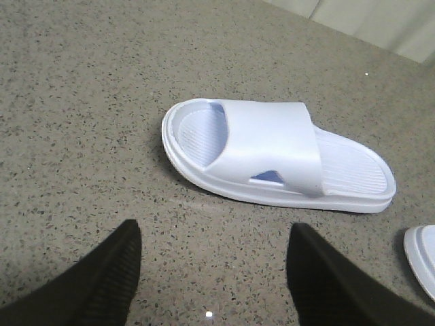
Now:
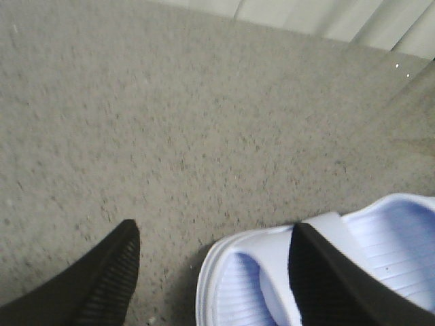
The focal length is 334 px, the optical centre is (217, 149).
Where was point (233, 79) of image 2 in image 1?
[294, 55]
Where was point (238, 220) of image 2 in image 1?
hidden
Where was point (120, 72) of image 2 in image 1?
[206, 26]
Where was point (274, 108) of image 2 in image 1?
[324, 83]
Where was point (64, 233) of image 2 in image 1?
[143, 94]
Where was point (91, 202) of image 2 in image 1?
[164, 86]
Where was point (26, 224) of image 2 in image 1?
[122, 81]
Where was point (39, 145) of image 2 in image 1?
[140, 47]
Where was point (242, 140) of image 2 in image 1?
[288, 92]
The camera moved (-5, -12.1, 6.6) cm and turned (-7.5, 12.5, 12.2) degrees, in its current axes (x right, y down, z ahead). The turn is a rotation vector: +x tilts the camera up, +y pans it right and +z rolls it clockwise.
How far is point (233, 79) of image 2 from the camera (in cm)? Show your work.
Match in image 1: (294, 55)
Lens distortion: small
Without the rotation = (294, 55) rotated by (7.5, -12.5, -12.2) degrees = (195, 1)
Disparity in y = 1 - 79 = -78 px
Pixels from centre = 1 - 149 = -148 px
Depth = (focal length * move down - pixels from centre * move ahead) / disparity = (334 * (-12.1) - (-148) * 6.6) / (-78) = (-4041.4 - (-976.8)) / (-78) = -3064.6 / (-78) = 39.3 cm
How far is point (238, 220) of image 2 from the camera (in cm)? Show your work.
Match in image 1: hidden, so can't triangulate
Depth ≈ 27.9 cm
